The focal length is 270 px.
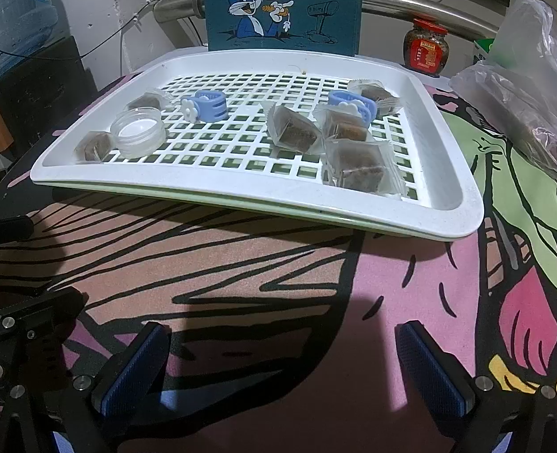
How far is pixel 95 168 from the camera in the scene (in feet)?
0.436

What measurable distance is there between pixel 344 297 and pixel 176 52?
595 mm

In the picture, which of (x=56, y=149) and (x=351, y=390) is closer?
(x=351, y=390)

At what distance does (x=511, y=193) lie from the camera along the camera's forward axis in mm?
171

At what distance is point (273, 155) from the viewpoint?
17.2 cm

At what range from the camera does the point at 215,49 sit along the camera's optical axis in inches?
16.04

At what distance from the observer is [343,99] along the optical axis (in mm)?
189

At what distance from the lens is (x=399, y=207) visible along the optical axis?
109 millimetres

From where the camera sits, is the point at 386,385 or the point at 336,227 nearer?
the point at 386,385

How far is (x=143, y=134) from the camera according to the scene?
0.168m

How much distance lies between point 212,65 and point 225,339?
1.058ft

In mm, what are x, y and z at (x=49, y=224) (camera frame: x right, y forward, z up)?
(-181, 159, 5)

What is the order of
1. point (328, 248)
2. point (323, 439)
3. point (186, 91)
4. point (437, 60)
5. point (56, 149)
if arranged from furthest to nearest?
point (437, 60), point (186, 91), point (56, 149), point (328, 248), point (323, 439)

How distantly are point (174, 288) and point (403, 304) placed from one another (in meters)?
0.112

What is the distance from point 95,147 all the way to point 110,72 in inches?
17.20

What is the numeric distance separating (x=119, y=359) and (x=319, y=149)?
5.80 inches

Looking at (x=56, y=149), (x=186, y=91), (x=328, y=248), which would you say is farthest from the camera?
(x=186, y=91)

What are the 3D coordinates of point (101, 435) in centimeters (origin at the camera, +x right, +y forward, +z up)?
(-4.2, 3.9, -4.7)

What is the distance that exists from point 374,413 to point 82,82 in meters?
0.667

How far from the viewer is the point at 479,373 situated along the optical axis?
0.088m

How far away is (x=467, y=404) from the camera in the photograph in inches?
1.86

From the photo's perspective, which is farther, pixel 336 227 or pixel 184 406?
pixel 336 227

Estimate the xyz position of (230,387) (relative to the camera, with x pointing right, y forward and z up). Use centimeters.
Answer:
(-2.0, 9.6, -6.5)
